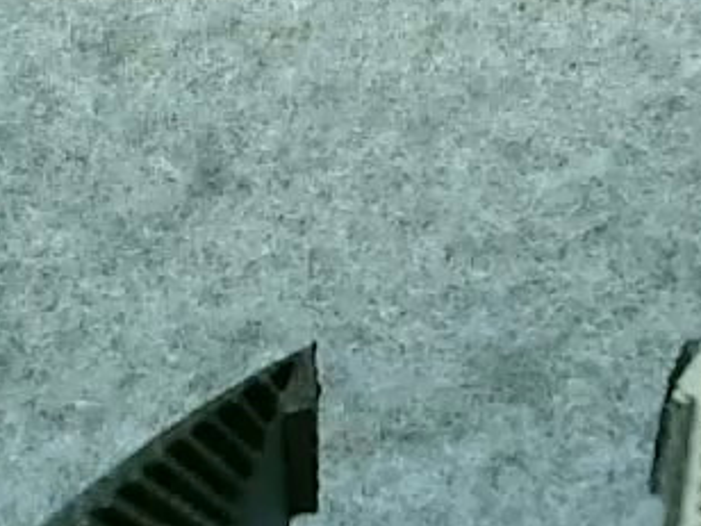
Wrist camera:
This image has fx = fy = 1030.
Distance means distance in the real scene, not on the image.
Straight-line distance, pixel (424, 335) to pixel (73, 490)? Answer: roughly 2.5 inches
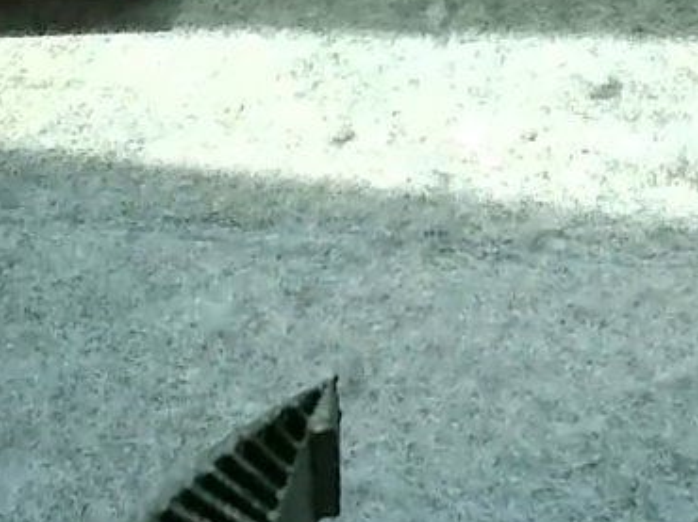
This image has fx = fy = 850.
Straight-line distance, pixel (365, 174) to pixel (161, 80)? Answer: roughly 3.5 inches
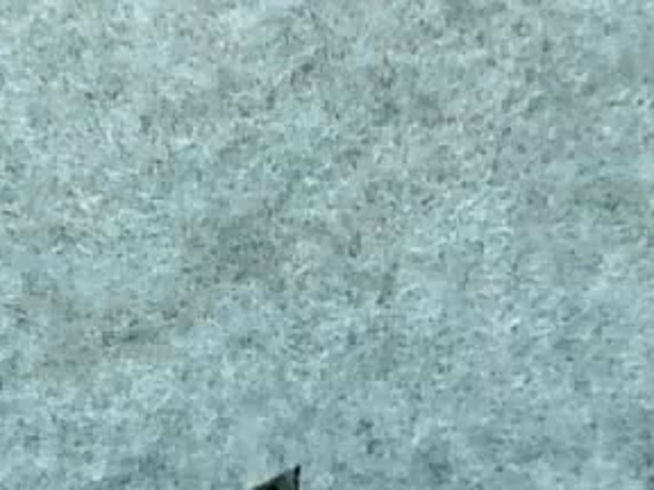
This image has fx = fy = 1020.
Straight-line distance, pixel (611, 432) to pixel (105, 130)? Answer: roughly 3.1 inches
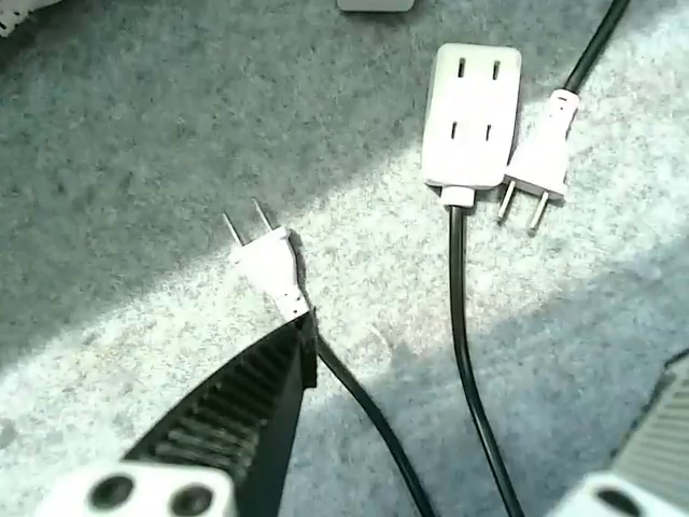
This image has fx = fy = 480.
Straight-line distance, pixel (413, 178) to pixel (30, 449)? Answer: roughly 7.4 inches
